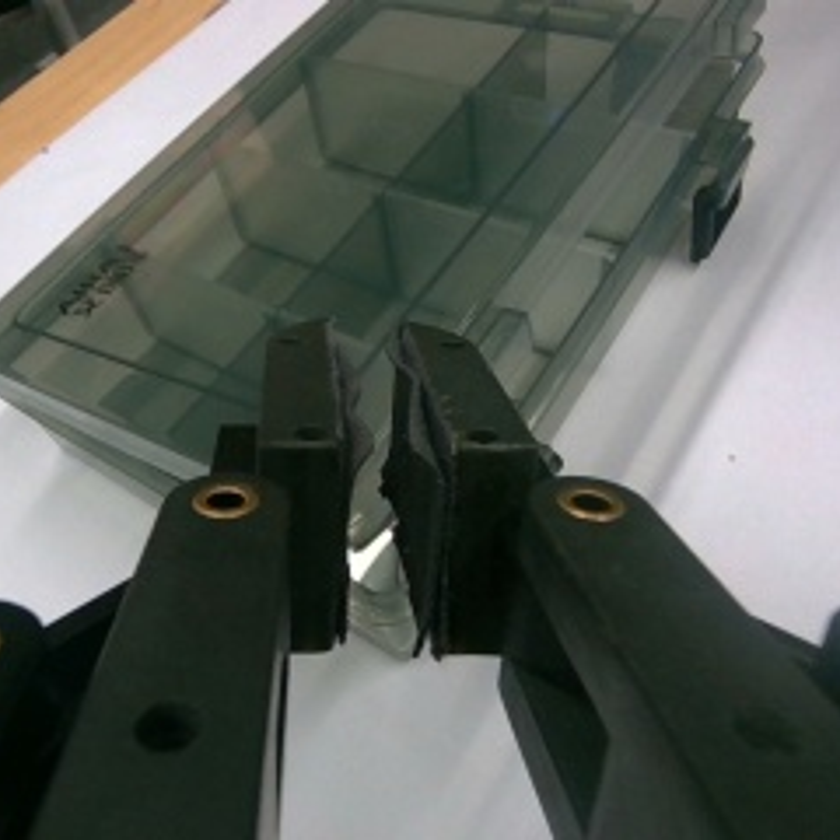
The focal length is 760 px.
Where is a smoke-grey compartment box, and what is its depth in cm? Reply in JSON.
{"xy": [456, 162], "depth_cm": 22.9}
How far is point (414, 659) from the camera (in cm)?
17.2
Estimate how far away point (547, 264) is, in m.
0.176
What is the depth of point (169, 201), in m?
0.231
